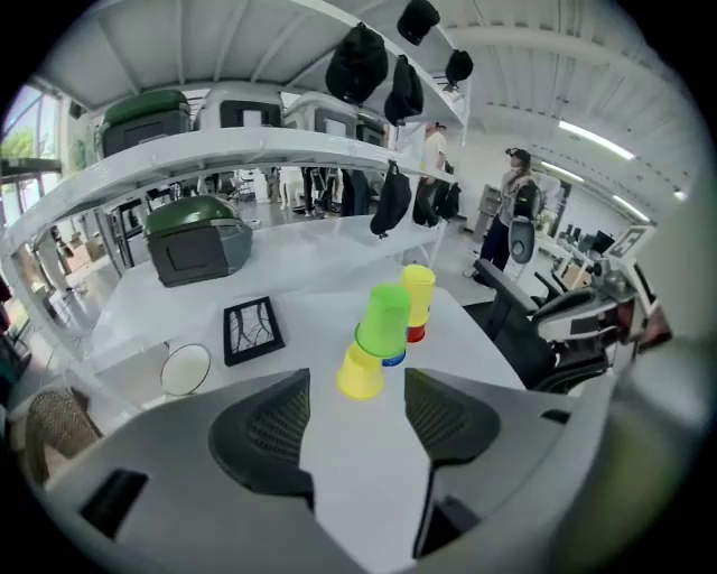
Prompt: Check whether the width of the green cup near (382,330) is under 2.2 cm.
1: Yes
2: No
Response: 2

